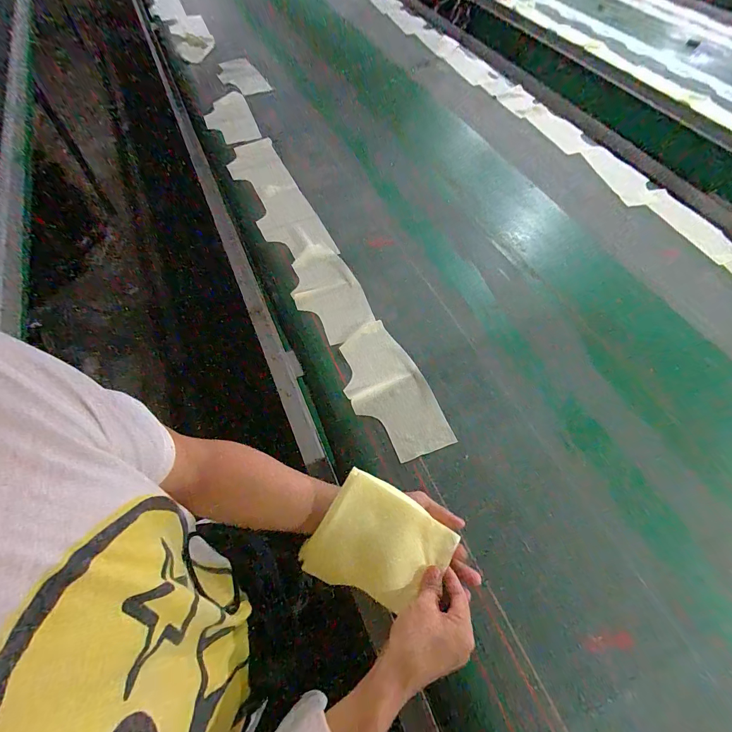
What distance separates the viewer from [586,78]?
165.0 centimetres

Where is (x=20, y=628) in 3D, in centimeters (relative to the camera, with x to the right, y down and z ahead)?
(-16.8, 12.8, 17.7)

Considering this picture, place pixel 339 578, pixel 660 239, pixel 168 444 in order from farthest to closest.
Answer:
pixel 660 239
pixel 339 578
pixel 168 444

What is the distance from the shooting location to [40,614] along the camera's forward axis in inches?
7.29

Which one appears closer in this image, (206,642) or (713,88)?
(206,642)

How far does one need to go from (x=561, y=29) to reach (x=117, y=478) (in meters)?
2.725

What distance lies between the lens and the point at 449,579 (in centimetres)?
42.7

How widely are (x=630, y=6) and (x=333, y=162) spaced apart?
6.789 ft

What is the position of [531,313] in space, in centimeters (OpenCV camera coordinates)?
(42.6, -13.4, 93.2)

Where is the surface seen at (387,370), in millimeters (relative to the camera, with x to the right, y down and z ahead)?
(42, 8, 705)

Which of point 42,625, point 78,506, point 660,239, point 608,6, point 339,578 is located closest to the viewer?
point 42,625

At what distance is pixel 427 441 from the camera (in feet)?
2.077

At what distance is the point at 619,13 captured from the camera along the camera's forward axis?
181.8 centimetres

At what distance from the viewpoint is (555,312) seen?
36.82 inches

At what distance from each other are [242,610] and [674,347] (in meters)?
1.090

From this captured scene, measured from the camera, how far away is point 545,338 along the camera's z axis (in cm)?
93.1

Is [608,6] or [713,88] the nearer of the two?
[713,88]

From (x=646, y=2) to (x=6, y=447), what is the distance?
2.931m

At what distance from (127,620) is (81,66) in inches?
16.14

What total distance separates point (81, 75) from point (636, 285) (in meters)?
1.165

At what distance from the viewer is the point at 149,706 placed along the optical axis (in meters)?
0.267

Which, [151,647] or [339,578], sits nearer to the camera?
[151,647]

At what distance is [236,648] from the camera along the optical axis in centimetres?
39.5
